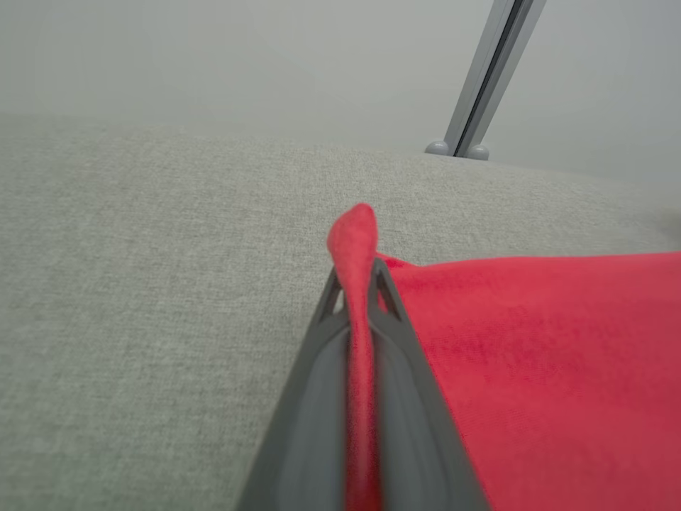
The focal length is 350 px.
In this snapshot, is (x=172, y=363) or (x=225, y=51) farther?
(x=225, y=51)

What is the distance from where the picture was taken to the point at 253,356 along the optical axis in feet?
0.438

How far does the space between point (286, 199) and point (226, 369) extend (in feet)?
0.357

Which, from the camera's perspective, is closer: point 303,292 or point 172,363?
point 172,363

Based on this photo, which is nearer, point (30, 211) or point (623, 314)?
point (623, 314)

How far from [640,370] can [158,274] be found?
8.11 inches

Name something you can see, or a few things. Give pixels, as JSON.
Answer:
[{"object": "red cloth", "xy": [354, 241]}]

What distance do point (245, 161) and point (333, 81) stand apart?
330mm

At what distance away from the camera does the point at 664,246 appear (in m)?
0.222

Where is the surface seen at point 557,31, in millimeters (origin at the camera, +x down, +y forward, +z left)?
(-315, 446, -304)

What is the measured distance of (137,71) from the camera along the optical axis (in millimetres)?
493

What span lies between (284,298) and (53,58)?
57.5 centimetres

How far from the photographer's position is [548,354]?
13.2cm

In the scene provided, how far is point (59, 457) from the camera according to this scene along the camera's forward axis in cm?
10.5

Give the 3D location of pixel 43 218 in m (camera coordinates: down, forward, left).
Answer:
(-0.018, 0.175, 0.145)

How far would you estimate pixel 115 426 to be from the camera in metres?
0.112

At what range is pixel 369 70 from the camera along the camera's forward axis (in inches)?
19.10

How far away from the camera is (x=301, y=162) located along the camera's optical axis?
242 mm
